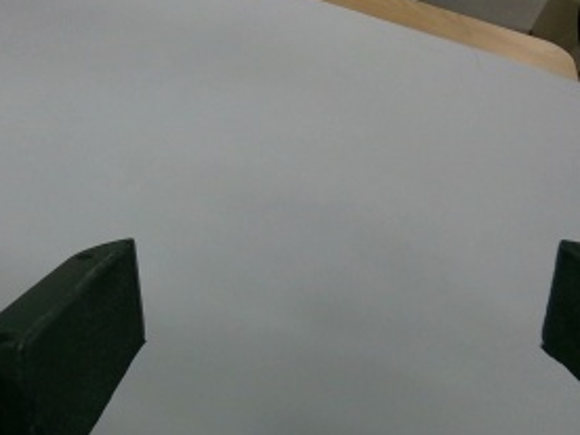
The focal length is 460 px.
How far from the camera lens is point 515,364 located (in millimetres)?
174

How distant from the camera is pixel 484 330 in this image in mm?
181

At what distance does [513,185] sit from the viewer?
23.9cm

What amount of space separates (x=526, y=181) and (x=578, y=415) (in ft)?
0.40

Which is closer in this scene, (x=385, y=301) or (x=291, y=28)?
(x=385, y=301)

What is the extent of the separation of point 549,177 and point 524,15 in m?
1.69

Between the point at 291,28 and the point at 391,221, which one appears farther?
the point at 291,28

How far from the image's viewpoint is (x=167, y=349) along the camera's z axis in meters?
0.16

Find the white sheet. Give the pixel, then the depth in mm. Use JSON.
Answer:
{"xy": [278, 167], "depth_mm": 222}

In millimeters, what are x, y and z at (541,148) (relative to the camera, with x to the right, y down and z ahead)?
(147, -41, 264)

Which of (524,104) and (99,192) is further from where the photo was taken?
(524,104)

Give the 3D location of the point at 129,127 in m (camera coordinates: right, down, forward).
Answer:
(-0.077, -0.043, 0.223)

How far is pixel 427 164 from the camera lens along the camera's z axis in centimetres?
23.9

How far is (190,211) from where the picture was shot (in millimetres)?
197

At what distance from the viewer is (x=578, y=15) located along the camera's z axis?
106.1 centimetres

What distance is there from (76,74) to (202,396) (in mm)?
181

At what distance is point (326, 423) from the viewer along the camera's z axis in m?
0.15

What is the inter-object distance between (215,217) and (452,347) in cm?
11.0
